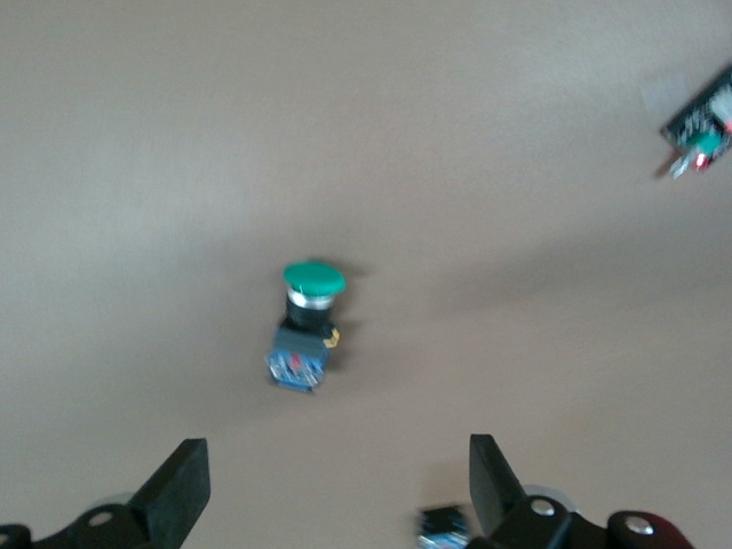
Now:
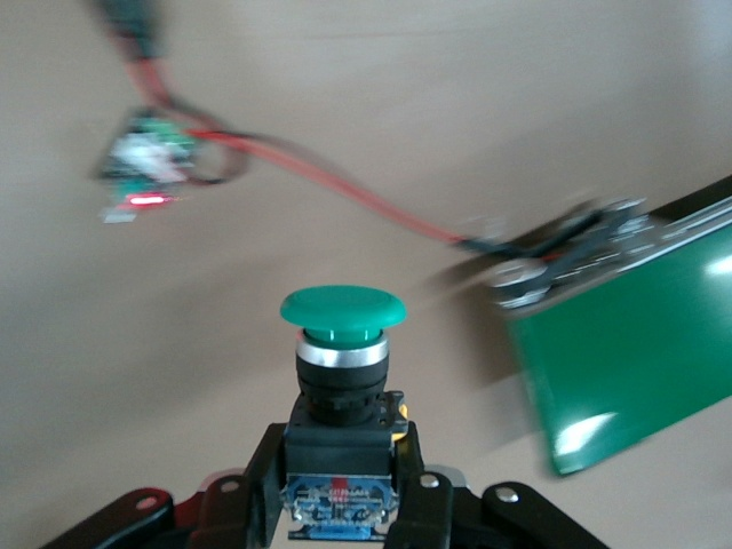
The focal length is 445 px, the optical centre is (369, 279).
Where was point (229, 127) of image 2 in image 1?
out of view
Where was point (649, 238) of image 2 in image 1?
out of view
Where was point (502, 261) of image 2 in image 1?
out of view
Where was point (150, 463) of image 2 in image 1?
[581, 442]
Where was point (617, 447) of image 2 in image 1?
out of view
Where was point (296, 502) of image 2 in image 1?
moved
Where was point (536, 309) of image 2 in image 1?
out of view
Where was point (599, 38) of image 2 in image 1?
out of view
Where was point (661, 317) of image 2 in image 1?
out of view
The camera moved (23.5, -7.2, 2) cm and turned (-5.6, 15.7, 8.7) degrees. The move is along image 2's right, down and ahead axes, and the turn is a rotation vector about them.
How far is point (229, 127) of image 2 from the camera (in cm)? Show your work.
In image 1: out of view, so can't triangulate
Depth by eye: about 26.3 cm
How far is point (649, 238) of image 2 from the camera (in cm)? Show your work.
In image 1: out of view, so can't triangulate
Depth by eye: about 29.9 cm
